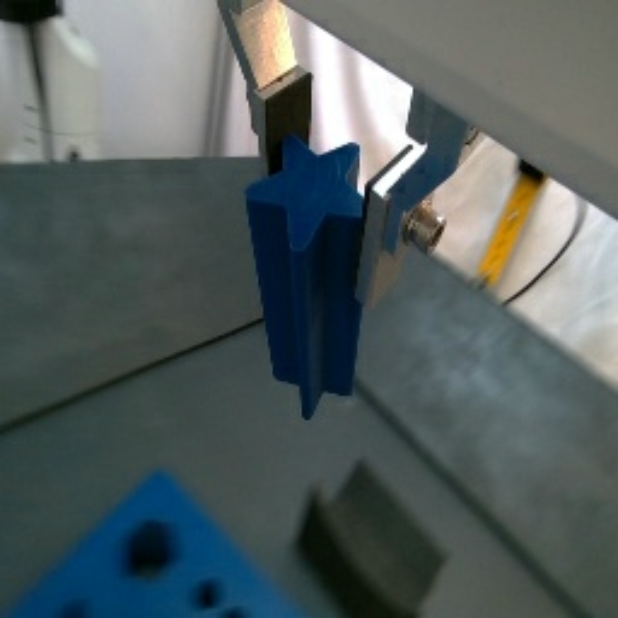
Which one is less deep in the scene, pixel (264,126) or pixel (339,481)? Pixel (264,126).
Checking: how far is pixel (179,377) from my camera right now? 50.3 centimeters.
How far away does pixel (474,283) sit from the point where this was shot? 58.3 centimeters.
